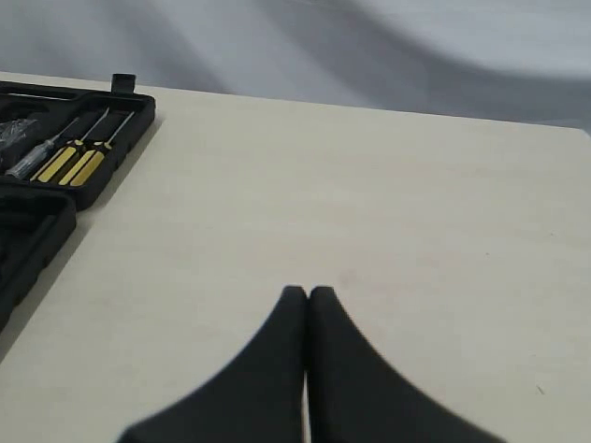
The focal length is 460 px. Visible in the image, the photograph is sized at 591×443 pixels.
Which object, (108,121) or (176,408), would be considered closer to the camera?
(176,408)

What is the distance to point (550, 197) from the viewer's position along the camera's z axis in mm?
501

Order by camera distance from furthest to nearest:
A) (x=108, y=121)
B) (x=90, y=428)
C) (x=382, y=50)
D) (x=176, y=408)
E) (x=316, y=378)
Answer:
(x=382, y=50)
(x=108, y=121)
(x=90, y=428)
(x=316, y=378)
(x=176, y=408)

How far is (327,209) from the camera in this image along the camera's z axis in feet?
1.485

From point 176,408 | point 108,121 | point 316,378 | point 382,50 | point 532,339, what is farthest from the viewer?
point 382,50

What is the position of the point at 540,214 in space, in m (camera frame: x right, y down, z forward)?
(0.250, -0.007, 0.475)

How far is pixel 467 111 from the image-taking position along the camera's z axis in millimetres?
859

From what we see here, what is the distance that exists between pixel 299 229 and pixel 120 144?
20.8 centimetres

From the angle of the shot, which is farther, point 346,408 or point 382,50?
point 382,50

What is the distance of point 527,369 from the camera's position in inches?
12.67

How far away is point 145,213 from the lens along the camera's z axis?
1.398ft

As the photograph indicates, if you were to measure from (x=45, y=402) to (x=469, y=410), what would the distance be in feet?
0.841

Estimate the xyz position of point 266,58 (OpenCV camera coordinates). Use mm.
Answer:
(-52, -300, 839)

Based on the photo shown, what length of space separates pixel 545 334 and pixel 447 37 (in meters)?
0.601

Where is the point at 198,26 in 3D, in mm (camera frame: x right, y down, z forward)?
(-173, -348, 814)

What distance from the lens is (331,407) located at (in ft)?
0.218

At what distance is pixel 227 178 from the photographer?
48.5 cm

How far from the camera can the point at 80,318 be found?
0.328 m

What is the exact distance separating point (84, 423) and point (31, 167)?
0.842 feet

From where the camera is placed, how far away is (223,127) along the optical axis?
0.578 metres

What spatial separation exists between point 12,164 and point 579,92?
86.5 centimetres

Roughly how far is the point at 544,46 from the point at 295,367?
0.877 meters

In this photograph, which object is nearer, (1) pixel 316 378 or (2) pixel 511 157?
(1) pixel 316 378
